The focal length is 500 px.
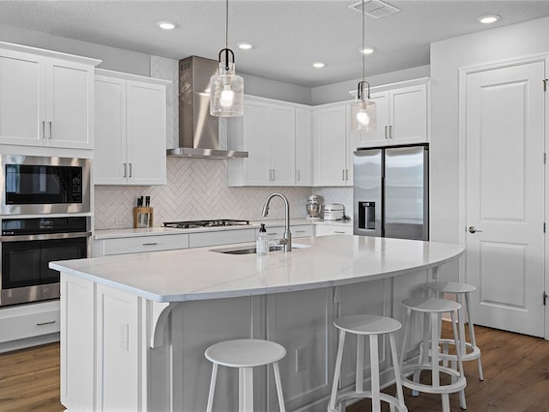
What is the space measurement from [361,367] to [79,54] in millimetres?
3904

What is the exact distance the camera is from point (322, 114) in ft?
21.0

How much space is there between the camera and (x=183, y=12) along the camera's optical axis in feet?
13.2

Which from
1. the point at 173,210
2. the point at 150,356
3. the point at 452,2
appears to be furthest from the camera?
the point at 173,210

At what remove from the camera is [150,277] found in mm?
2209

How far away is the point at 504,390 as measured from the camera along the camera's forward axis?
311 cm

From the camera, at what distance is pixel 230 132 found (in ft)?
19.3

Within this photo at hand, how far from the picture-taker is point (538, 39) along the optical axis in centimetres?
412

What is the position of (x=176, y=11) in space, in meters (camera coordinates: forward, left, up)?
(4.00, 0.79, 1.57)

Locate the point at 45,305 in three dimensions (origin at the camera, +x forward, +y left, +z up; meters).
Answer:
(4.06, 1.86, -0.80)

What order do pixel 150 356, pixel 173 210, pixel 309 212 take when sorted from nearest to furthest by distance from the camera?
pixel 150 356 → pixel 173 210 → pixel 309 212

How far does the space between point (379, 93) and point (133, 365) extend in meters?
4.23

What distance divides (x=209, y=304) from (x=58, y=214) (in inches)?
93.4

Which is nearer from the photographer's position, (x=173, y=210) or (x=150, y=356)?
(x=150, y=356)

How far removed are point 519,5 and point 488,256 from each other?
212cm

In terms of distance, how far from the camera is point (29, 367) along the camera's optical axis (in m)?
3.56

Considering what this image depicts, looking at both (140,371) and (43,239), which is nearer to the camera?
(140,371)

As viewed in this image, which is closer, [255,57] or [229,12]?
[229,12]

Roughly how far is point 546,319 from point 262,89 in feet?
13.5

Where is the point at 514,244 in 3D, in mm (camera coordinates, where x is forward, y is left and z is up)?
(4295, -2103, -334)

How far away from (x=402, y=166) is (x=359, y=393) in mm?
3035

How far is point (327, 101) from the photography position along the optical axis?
680cm

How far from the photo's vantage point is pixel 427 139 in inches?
198
